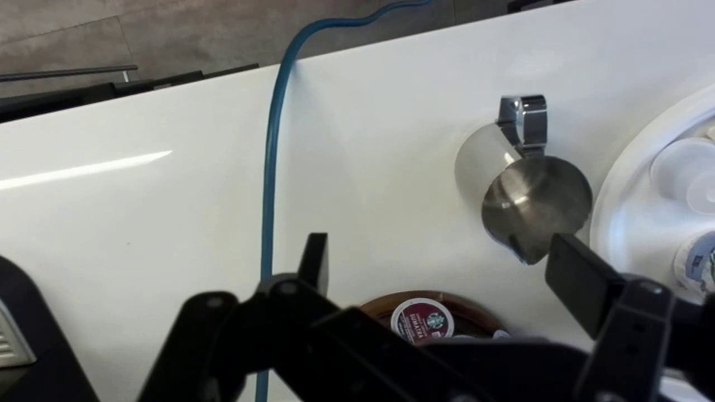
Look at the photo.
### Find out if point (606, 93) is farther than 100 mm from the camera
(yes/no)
Yes

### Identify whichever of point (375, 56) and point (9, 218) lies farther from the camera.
Point (9, 218)

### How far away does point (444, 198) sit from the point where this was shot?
Around 350 mm

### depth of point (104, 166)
Around 369 mm

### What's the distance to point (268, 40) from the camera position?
Around 1146 mm

